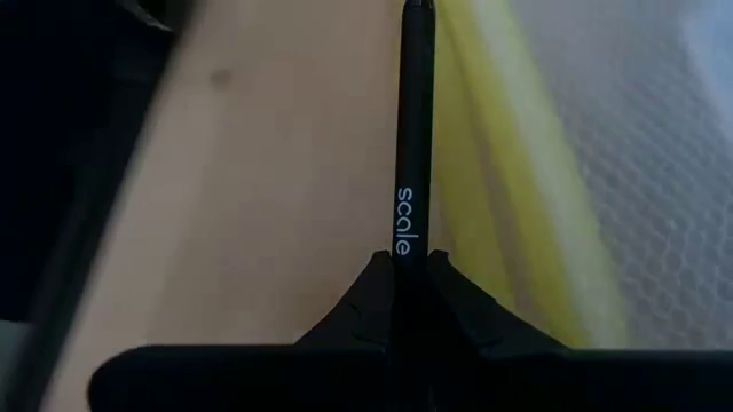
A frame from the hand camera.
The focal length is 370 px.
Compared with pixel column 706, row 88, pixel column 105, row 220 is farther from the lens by 2.4 centimetres.
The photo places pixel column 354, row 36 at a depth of 15.4 centimetres.
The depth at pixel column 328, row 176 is 14.6 centimetres.
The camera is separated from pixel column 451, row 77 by 14.1 centimetres.
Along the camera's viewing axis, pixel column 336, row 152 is 14.7 centimetres out.
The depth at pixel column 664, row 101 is 13.4 centimetres.
